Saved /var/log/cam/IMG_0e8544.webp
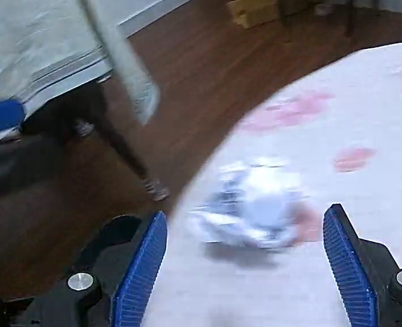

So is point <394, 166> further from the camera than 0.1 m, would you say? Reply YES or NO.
YES
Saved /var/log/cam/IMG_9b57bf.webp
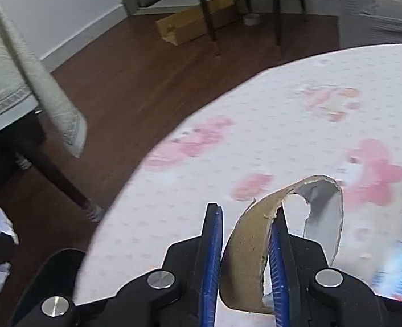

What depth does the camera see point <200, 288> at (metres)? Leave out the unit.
0.082
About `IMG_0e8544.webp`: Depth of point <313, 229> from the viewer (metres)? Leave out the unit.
0.192
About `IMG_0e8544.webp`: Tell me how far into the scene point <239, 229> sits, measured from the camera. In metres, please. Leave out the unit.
0.182
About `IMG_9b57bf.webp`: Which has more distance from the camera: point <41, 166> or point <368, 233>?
point <41, 166>
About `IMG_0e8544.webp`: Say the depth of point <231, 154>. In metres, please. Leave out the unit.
0.256
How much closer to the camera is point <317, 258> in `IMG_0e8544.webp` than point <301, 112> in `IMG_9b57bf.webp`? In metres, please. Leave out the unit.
0.100
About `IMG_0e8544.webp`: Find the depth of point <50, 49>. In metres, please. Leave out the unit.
0.564
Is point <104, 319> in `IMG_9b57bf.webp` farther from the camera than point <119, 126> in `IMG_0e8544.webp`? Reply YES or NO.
NO
